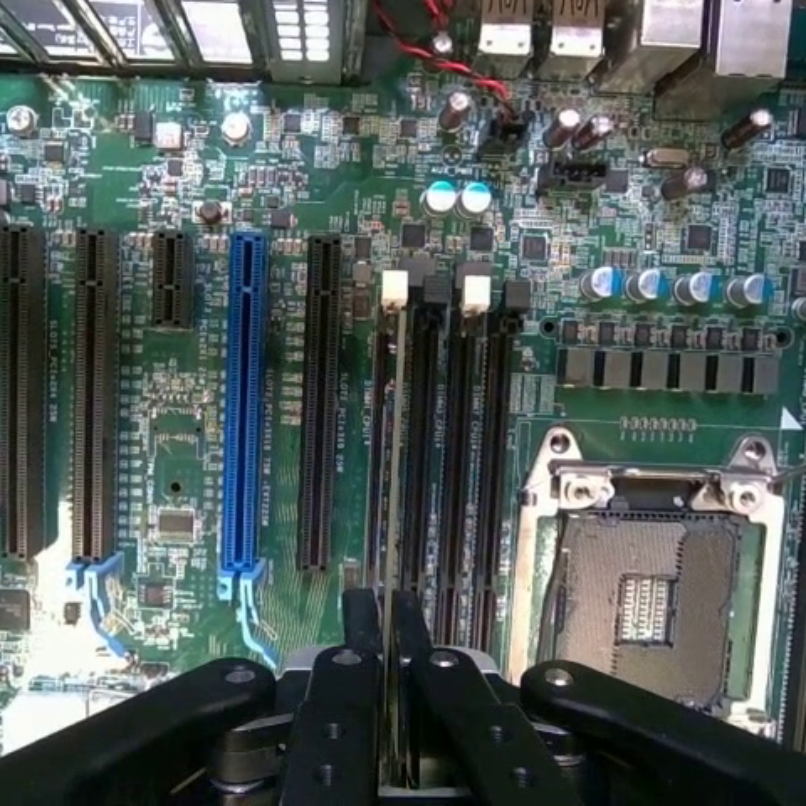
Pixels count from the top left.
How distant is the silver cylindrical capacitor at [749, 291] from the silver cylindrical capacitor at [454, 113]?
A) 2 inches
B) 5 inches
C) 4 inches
C
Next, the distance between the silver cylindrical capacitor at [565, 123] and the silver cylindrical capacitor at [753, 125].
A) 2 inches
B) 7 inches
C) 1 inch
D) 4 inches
A
